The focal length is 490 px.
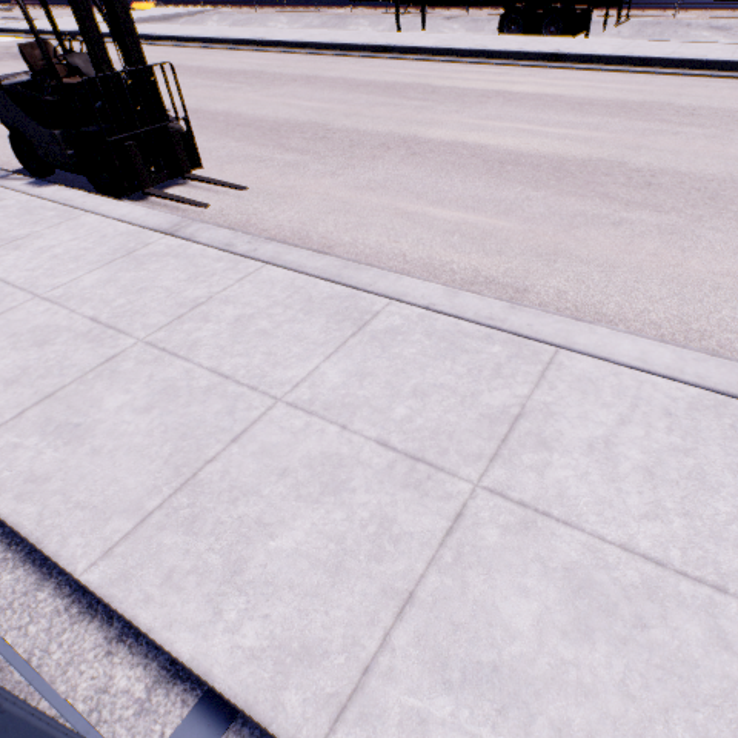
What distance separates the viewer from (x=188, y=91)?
39.0ft

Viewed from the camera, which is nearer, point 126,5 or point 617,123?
point 126,5

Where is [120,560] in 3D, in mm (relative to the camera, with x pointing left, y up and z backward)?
(1059, -829, -2182)

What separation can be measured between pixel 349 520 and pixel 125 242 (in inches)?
152

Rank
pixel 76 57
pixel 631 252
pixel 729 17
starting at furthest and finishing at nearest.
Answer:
pixel 729 17, pixel 76 57, pixel 631 252

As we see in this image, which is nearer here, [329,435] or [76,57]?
[329,435]

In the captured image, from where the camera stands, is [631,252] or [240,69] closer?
[631,252]

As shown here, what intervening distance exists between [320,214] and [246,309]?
2.44m

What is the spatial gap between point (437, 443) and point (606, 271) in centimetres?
280

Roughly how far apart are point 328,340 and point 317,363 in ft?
0.82

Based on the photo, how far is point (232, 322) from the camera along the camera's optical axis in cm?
360

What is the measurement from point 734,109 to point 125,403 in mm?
10437

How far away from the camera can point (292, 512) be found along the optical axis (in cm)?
229

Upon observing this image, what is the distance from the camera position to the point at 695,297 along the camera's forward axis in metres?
3.86

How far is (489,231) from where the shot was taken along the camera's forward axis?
5.09m

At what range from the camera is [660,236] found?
15.6 ft

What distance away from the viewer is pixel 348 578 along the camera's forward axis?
6.58 feet

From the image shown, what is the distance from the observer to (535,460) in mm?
2386

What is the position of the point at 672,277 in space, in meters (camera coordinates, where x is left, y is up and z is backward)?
(-2.66, 0.80, -4.13)

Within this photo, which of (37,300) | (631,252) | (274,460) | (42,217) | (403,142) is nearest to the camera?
(274,460)

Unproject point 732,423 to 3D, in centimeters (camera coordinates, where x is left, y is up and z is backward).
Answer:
(-193, -29, -245)

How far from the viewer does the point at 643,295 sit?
3935 mm

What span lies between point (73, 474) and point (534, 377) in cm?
254
